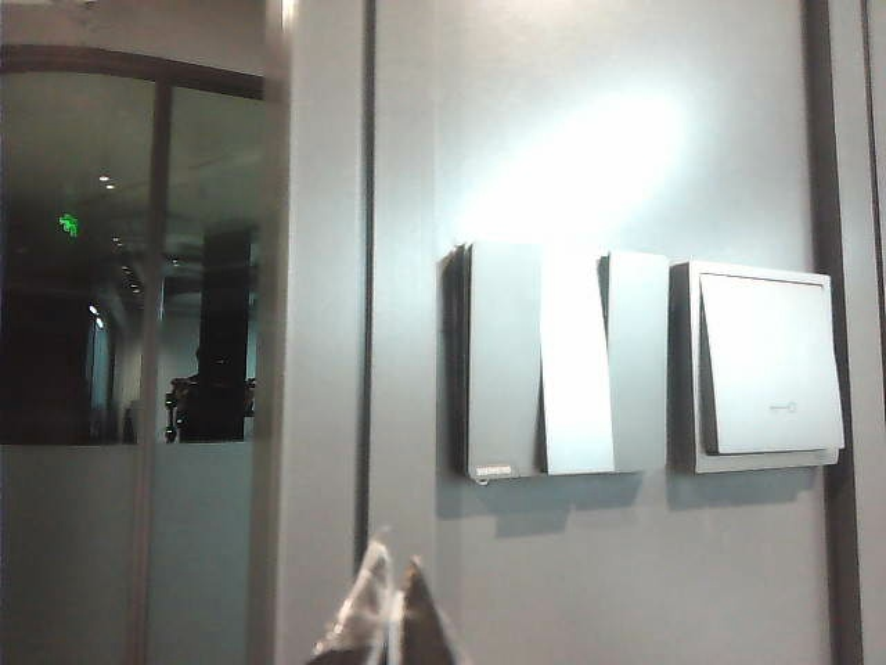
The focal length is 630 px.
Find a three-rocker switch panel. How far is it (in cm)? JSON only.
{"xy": [568, 363], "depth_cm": 23.7}
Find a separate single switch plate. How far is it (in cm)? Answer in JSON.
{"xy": [762, 366], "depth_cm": 27.4}
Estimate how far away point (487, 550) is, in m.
0.225
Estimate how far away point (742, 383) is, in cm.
26.8
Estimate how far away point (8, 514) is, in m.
2.089
